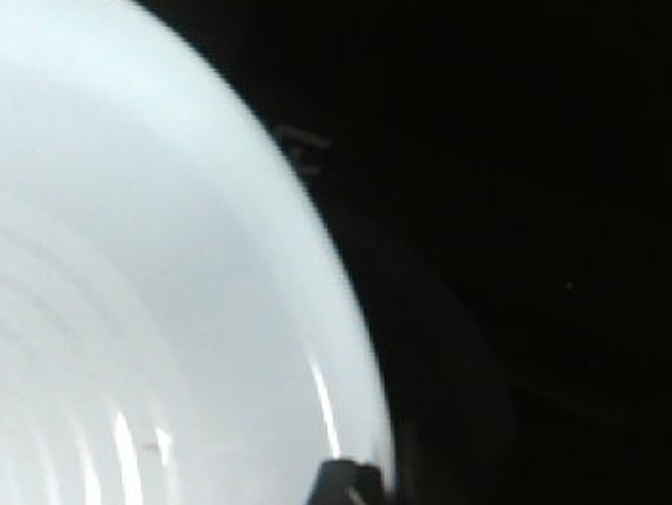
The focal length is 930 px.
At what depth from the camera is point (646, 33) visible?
0.182 meters

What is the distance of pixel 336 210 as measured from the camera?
195 mm

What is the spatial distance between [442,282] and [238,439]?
6.4 cm

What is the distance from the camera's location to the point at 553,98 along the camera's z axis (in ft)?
0.608

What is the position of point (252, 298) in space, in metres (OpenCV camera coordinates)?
(-0.012, 0.007, 0.136)

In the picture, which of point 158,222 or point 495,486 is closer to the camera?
point 158,222

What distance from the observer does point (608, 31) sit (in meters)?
0.185

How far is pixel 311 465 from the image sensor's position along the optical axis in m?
0.129

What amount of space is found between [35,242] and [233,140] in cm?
3.6

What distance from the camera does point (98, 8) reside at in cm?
14.0

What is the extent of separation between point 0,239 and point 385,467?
7.5 cm

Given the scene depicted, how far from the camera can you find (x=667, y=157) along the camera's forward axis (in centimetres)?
17.7

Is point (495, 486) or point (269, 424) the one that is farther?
point (495, 486)

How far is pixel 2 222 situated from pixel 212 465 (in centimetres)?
5.0

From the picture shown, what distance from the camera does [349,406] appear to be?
0.125 metres

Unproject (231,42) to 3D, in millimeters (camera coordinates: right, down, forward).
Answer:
(-23, -46, 210)

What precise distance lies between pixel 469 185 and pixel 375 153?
0.069ft

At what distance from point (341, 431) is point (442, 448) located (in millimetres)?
56

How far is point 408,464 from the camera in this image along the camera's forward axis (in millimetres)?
108

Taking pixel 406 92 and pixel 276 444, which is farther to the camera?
pixel 406 92

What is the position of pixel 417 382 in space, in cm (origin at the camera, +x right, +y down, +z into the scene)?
(1.6, 2.5, 18.2)
